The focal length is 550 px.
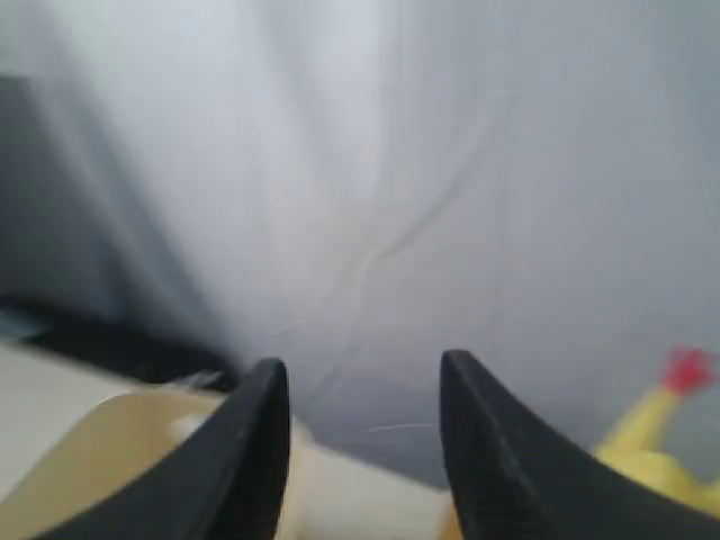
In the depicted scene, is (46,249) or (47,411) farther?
(46,249)

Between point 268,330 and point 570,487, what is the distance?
0.684 metres

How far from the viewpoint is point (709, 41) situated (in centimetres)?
44.0

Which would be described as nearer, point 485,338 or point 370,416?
point 485,338

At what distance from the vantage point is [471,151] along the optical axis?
0.537 m

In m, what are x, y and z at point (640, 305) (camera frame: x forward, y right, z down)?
(0.538, 0.272, 0.056)

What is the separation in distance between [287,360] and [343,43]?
414mm

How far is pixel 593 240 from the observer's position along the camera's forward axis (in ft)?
1.740

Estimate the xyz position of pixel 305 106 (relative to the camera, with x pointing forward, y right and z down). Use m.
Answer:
(0.574, -0.055, -0.146)

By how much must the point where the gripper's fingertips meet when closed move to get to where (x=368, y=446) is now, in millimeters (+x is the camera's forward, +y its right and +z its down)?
(628, 12, 233)

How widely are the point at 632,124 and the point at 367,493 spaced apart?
42.7 centimetres

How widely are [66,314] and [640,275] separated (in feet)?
3.101

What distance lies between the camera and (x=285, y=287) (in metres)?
0.691

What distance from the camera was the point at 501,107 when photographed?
20.12 inches

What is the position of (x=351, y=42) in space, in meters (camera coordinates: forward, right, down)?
(0.528, -0.006, -0.195)

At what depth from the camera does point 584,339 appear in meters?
0.573

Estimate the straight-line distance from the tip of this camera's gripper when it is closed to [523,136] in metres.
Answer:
0.444

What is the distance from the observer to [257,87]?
0.588 meters

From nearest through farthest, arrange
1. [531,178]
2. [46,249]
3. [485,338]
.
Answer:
[531,178] < [485,338] < [46,249]

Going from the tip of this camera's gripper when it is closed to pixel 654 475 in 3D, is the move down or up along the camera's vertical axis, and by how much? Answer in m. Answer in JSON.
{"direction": "down", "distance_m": 0.103}

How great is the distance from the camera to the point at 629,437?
364 mm

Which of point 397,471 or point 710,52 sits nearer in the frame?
point 710,52

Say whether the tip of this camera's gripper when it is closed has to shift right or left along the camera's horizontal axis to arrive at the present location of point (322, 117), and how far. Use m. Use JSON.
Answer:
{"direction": "left", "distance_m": 0.039}

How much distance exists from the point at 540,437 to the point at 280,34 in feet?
1.760

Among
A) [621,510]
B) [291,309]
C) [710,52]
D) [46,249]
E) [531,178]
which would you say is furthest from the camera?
[46,249]

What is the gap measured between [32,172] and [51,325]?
36.0cm

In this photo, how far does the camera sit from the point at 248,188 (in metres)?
0.649
